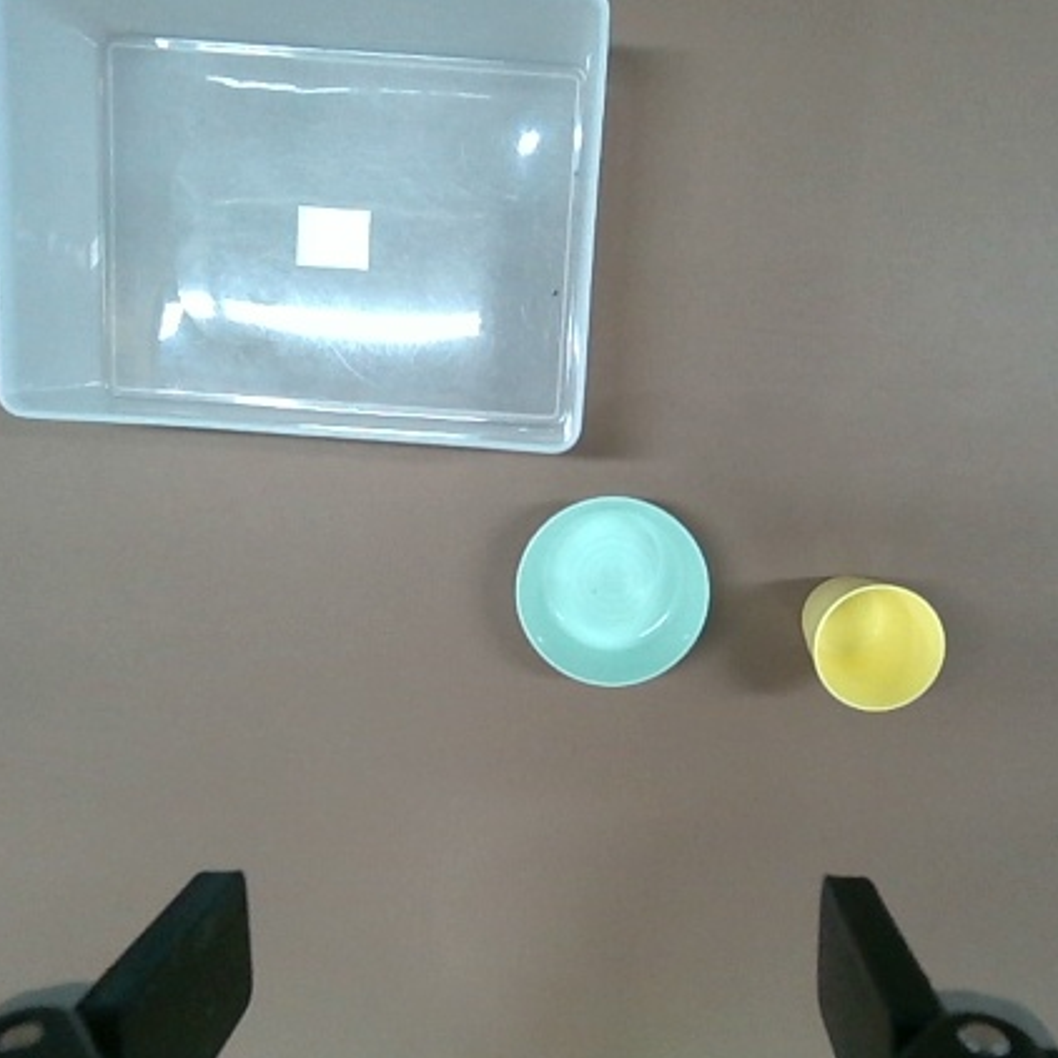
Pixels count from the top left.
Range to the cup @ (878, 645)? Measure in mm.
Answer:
599 mm
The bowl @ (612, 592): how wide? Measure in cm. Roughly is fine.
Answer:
13 cm
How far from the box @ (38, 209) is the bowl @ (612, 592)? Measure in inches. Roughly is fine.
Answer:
16 in
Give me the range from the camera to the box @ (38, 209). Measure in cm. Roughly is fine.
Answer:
54 cm
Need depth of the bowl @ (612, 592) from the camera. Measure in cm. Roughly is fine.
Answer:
64 cm
